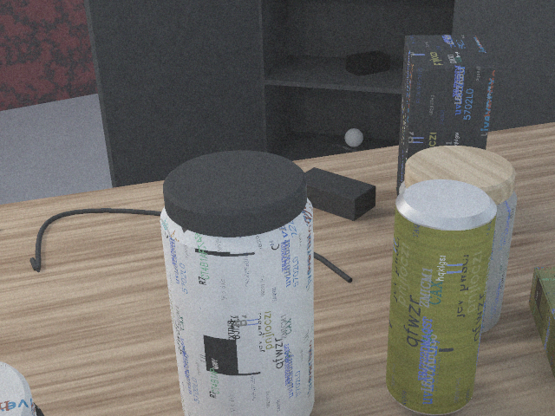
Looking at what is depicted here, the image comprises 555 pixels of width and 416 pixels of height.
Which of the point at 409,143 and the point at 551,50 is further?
the point at 551,50

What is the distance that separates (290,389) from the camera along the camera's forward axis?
39.6 cm

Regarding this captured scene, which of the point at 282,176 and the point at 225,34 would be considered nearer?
the point at 282,176

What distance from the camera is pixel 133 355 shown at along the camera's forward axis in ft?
1.591

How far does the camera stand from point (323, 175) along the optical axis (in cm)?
67.2

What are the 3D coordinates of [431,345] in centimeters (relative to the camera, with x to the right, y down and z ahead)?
(8.5, 7.6, 40.0)

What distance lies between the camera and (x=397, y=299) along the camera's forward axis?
0.404 m

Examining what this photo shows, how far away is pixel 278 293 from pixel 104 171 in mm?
2086

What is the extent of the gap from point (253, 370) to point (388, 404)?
0.106 metres

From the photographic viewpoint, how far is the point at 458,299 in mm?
385

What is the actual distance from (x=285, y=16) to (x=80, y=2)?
1.630 metres

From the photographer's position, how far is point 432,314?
39.0 centimetres

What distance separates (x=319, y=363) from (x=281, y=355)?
0.099 metres

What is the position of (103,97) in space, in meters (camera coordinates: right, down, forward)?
(-0.283, -0.180, 1.176)

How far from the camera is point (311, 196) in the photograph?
659mm

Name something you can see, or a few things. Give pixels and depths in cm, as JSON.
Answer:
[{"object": "box", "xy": [339, 194], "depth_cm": 63.7}, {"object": "can", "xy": [438, 294], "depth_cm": 38.3}]

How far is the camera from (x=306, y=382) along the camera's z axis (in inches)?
16.05

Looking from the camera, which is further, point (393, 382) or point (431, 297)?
point (393, 382)
